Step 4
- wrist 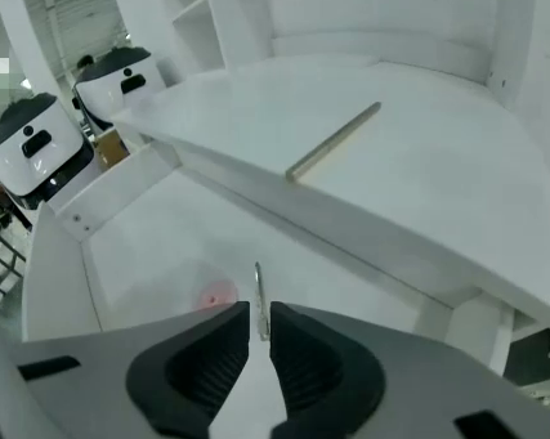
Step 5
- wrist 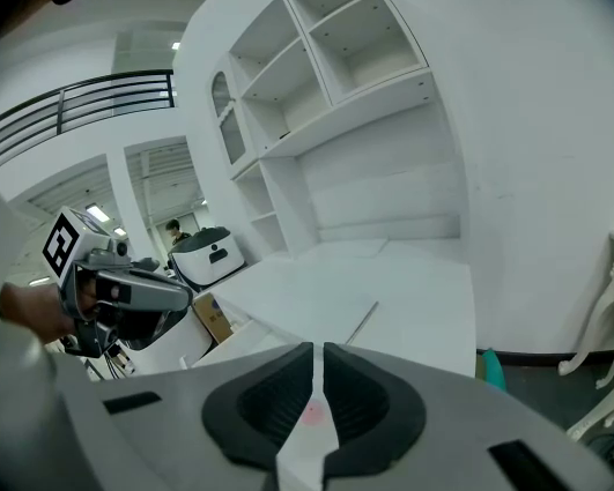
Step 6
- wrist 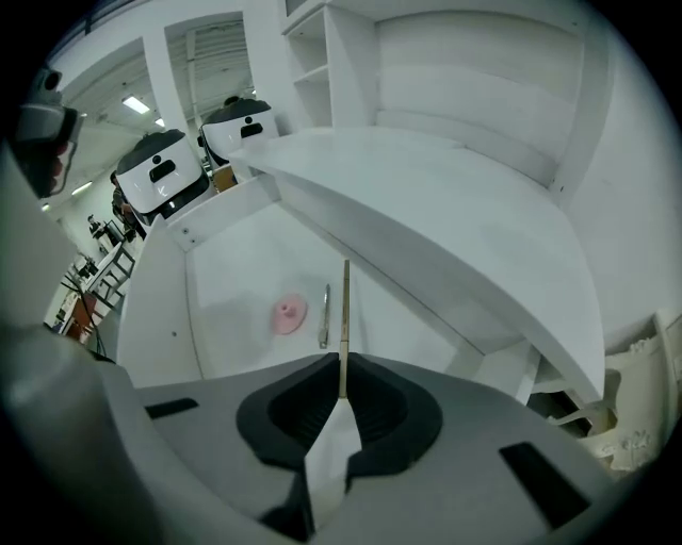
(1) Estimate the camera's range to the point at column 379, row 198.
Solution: roughly 11.8 cm
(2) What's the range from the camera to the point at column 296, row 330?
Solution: roughly 19.0 cm
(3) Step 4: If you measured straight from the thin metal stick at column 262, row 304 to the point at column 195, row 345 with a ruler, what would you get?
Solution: roughly 14.6 cm
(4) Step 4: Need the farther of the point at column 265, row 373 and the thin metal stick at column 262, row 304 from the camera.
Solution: the thin metal stick at column 262, row 304
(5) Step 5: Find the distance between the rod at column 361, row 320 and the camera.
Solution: roughly 33.7 cm
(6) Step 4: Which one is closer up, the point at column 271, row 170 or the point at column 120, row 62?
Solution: the point at column 271, row 170
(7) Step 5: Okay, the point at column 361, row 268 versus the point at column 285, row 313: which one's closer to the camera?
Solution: the point at column 285, row 313
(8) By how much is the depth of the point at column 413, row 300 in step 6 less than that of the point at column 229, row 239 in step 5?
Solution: 128.7 cm
